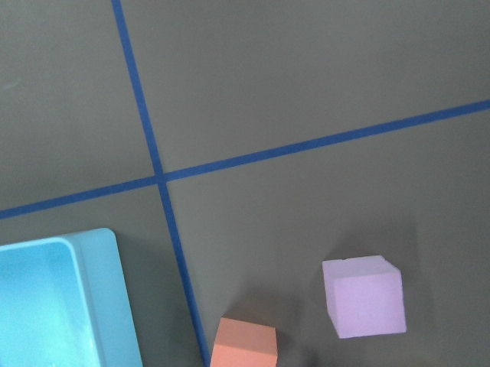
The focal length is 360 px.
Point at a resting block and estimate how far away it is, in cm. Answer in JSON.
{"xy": [363, 286], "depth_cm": 32.8}
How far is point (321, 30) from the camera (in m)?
0.38
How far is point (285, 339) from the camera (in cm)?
40.0
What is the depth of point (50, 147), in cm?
40.3
